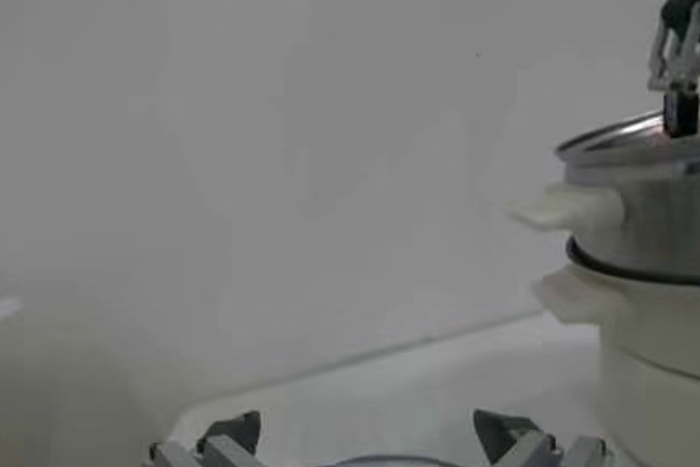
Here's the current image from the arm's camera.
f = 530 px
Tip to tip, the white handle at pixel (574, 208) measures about 52 mm.
